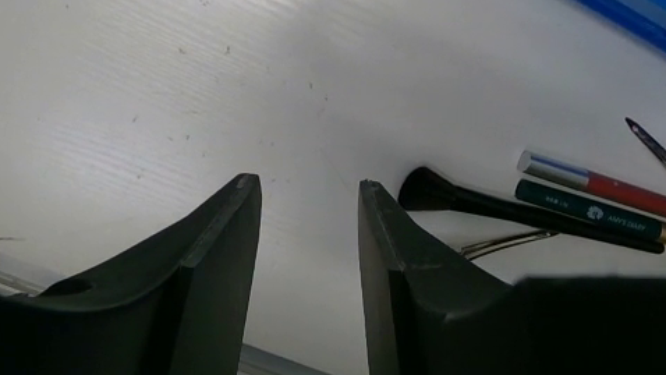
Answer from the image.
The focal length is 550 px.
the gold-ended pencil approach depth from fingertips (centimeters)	8.8
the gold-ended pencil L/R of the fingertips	right
